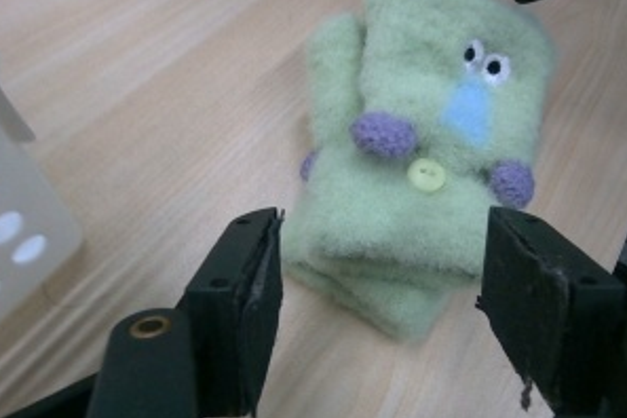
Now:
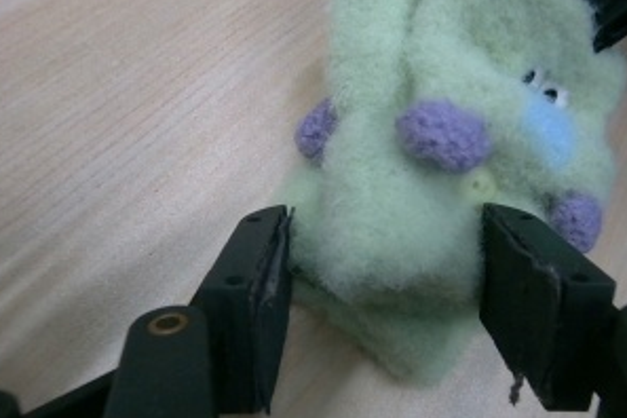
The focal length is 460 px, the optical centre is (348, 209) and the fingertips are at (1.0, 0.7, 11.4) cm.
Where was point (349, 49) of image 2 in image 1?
[318, 109]
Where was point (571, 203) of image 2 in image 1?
[499, 170]
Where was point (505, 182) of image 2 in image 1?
[451, 166]
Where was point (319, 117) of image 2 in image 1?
[315, 155]
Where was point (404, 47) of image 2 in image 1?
[356, 86]
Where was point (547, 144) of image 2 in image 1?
[465, 132]
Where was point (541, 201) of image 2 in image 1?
[481, 176]
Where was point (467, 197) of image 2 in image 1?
[416, 181]
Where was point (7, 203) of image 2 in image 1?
[114, 236]
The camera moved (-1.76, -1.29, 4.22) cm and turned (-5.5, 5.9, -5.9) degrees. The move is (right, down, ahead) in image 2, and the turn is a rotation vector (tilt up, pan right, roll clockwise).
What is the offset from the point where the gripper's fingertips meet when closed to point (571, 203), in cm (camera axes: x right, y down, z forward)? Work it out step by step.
Match in image 1: (499, 170)
Lens distortion: small
With the camera's turn undone = (499, 170) rotated by (5.5, -5.9, 5.9) degrees = (455, 140)
Shift in x = 455 - 571 = -116 px
Pixels from centre = 455 - 348 = 107 px
Depth = (focal length * move right - pixels from centre * move ahead) / shift = (460 * (-1.76) - 107 * 4.22) / (-116) = (-809.6 - 451.54) / (-116) = -1261.14 / (-116) = 10.9 cm
Right of the camera = (x - centre x) * depth / focal length = (571 - 348) * 10.9 / 460 = 5.3 cm
Down from the camera = (y - centre y) * depth / focal length = (203 - 209) * 10.9 / 460 = -0.1 cm
Offset = (right, down, depth) - fingertips = (5.3, -0.1, 10.9) - (1.0, 0.7, 11.4) = (4.3, -0.8, -0.5) cm
If I closed now, would that point be between the fingertips? maybe
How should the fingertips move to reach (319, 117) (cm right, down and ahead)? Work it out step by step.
Match in image 1: (315, 155)
Lens distortion: small
With the camera's turn undone = (315, 155) rotated by (5.5, -5.9, 5.9) degrees = (274, 103)
Shift in x = 274 - 319 = -45 px
Pixels from centre = 274 - 348 = -74 px
Depth = (focal length * move right - pixels from centre * move ahead) / shift = (460 * (-1.76) - (-74) * 4.22) / (-45) = (-809.6 - (-312.28)) / (-45) = -497.32 / (-45) = 11.1 cm
Right of the camera = (x - centre x) * depth / focal length = (319 - 348) * 11.1 / 460 = -0.7 cm
Down from the camera = (y - centre y) * depth / focal length = (117 - 209) * 11.1 / 460 = -2.2 cm
Offset = (right, down, depth) - fingertips = (-0.7, -2.2, 11.1) - (1.0, 0.7, 11.4) = (-1.7, -2.9, -0.3) cm
If I closed now, would that point be between the fingertips? no
